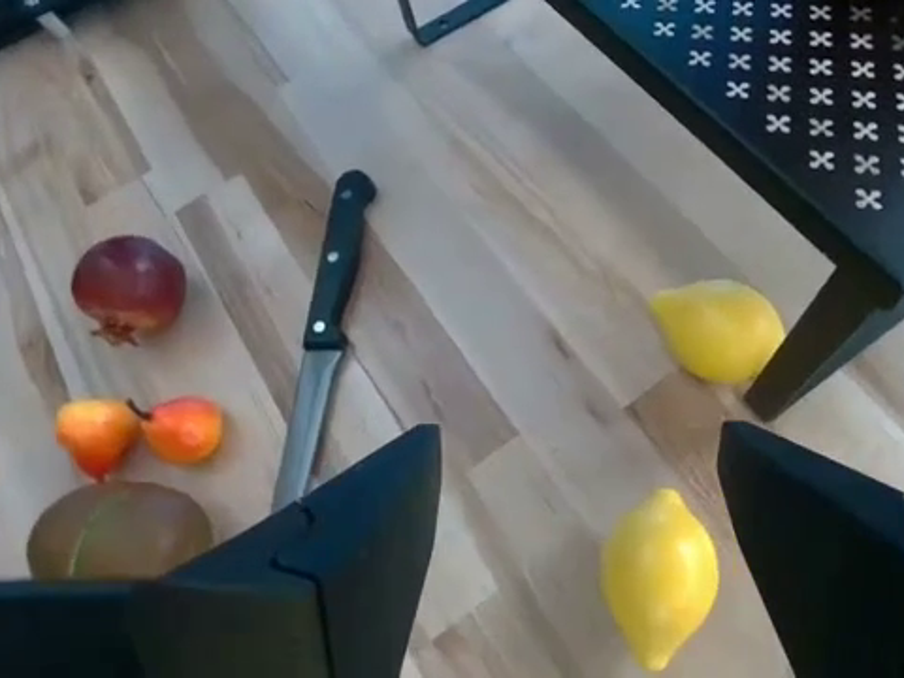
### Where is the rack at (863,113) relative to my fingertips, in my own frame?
right: 0.079 meters; up: 0.056 meters; forward: 0.081 meters

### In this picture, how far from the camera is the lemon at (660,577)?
0.219 meters

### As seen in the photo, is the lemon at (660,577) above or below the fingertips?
below

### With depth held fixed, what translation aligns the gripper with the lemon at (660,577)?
right: 0.034 meters; down: 0.101 meters

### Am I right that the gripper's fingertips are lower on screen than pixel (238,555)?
no

